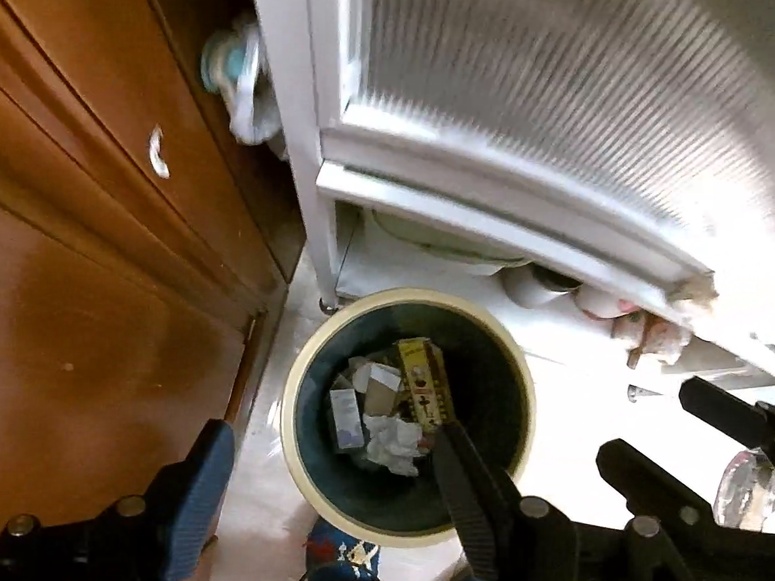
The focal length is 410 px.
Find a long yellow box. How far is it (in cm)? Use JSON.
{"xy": [423, 382], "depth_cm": 46.6}
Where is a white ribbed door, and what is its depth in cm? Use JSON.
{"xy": [576, 103], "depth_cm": 11.5}
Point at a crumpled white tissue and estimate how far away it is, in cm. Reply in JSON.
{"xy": [396, 444], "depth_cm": 49.0}
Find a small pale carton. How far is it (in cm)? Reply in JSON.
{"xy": [347, 421], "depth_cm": 48.5}
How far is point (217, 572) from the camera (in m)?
0.545
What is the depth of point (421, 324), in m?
0.429
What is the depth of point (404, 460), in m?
0.491
